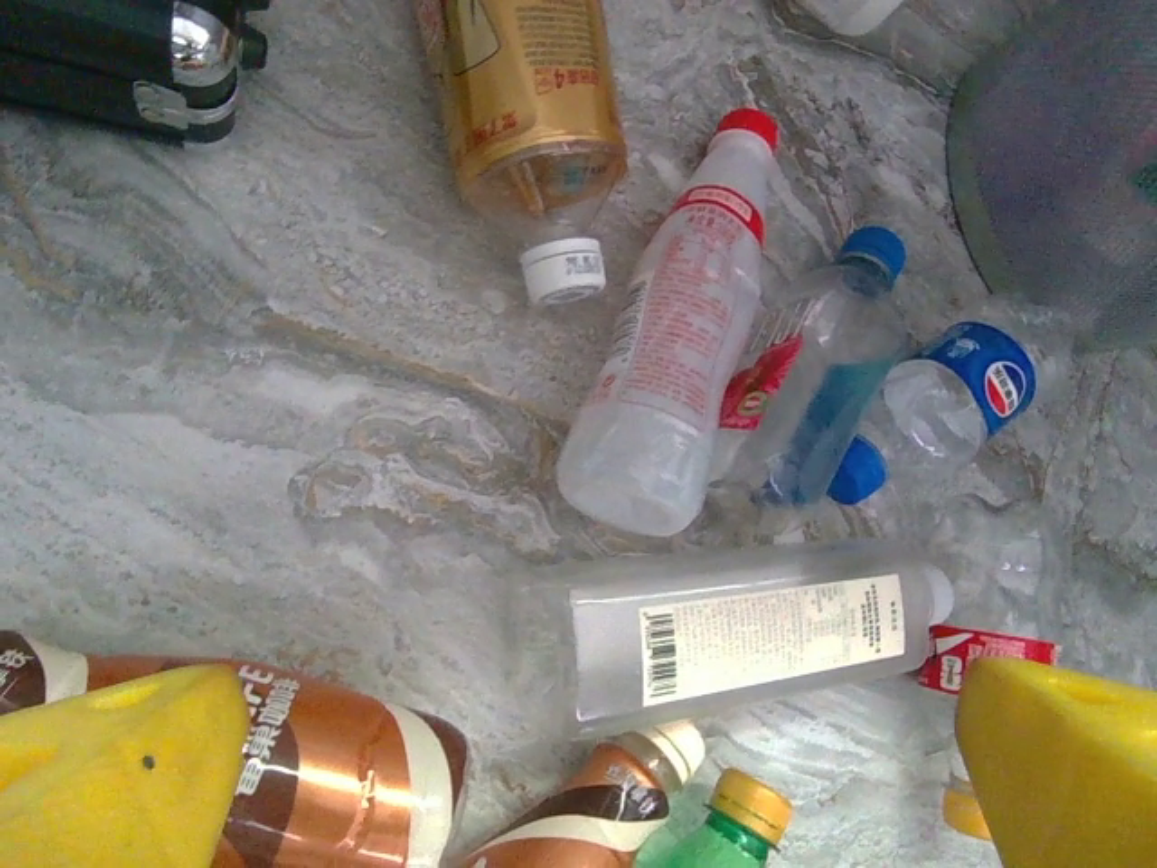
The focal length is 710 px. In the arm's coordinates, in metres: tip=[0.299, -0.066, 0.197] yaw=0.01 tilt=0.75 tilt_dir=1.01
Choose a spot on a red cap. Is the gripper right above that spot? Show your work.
Red cap: pixel (747, 127)
Spot straight below the gripper: (371, 608)
Error right in the image ≈ 0.152 m
Error up in the image ≈ 0.212 m
Image right, in the arm's axes = (cos(yaw), sin(yaw)) = (cos(0.01), sin(0.01)) = (1.000, 0.010)
Image up, in the arm's axes = (-sin(yaw), cos(yaw)) = (-0.010, 1.000)
Move = error right × image right + error up × image up = 0.152 × (1.000, 0.010) + 0.212 × (-0.010, 1.000) = (0.150, 0.214) m
Goal = tip + move = (0.299, -0.066) + (0.150, 0.214) = (0.449, 0.148) m
Distance to move = √(0.150² + 0.214²) = 0.261 m
Lined up (within 0.02 m)? 0.261 ≥ 0.02, so no
